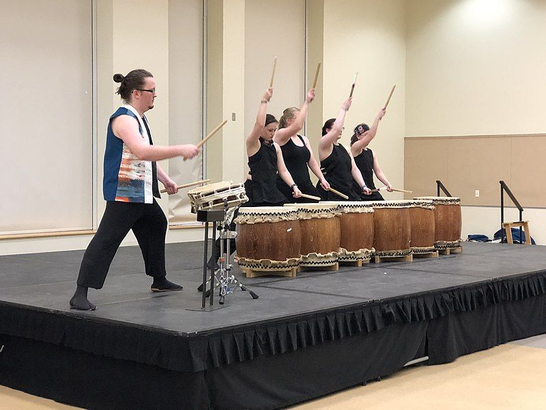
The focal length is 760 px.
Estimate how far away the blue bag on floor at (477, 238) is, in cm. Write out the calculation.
Edge pixels: (466, 239), (490, 240)
True size ≈ 35.5 cm
Size in pixels = √((490 − 466)² + (240 − 239)²) = 24 px
Distance = focal length × true size ÷ size in pixels = 760 × 35.5 ÷ 24 = 1124.2 cm
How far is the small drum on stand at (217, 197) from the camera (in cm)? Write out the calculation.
Edge pixels: (190, 202), (245, 191)
True size ≈ 30.4 cm
Size in pixels = √((245 − 190)² + (202 − 191)²) = 56 px
Distance = focal length × true size ÷ size in pixels = 760 × 30.4 ÷ 56 = 412.6 cm
